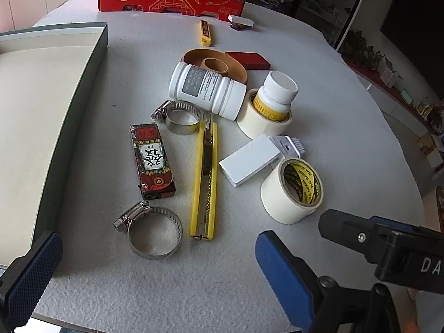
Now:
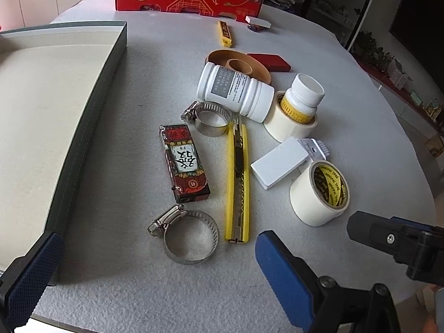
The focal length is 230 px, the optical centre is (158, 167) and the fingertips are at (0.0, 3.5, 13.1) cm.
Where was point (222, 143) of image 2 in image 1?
[193, 141]
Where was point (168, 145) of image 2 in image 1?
[137, 144]
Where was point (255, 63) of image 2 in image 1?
[232, 61]
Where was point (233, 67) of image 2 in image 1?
[209, 66]
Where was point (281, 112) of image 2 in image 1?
[253, 110]
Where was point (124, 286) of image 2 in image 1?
[91, 279]
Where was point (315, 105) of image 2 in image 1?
[289, 102]
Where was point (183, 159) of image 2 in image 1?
[150, 157]
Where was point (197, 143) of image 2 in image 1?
[166, 141]
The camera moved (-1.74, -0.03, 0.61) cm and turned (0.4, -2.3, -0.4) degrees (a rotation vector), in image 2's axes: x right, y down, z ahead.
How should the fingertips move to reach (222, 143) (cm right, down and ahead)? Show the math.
Match in image 1: (193, 141)
Lens distortion: too large to triangulate
Depth ~ 19.3 cm
Right of the camera ~ 5.6 cm
Down from the camera ~ -2.1 cm
Offset = (right, down, depth) - fingertips = (5.6, -2.1, 19.3) - (0.0, 3.5, 13.1) = (5.6, -5.6, 6.2) cm
If I closed now, would that point be between the fingertips? no
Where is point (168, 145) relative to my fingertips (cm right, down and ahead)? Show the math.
Match in image 1: (137, 144)
Lens distortion: small
Corrected for the turn = (137, 144) rotated by (-0.4, 2.3, 0.4) degrees = (146, 146)
Disparity in x = 146 - 168 = -22 px
Pixels from centre = 146 - 158 = -12 px
Depth = (focal length * move right - pixels from centre * move ahead) / disparity = (230 * (-1.74) - (-12) * 0.61) / (-22) = (-400.2 - (-7.32)) / (-22) = -392.88 / (-22) = 17.9 cm
Right of the camera = (x - centre x) * depth / focal length = (168 - 158) * 17.9 / 230 = 0.8 cm
Down from the camera = (y - centre y) * depth / focal length = (145 - 167) * 17.9 / 230 = -1.7 cm
Offset = (right, down, depth) - fingertips = (0.8, -1.7, 17.9) - (0.0, 3.5, 13.1) = (0.8, -5.2, 4.8) cm
If I closed now, would that point be between the fingertips? no
